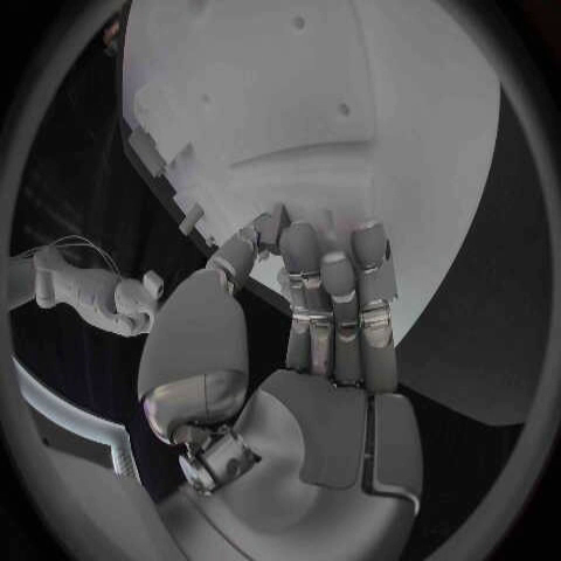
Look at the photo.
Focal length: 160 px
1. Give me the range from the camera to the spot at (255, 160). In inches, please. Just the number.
4.0
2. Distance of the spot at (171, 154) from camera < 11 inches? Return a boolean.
True
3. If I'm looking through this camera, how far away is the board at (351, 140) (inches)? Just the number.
2.1
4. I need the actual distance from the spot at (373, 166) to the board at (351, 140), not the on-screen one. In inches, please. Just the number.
0.7
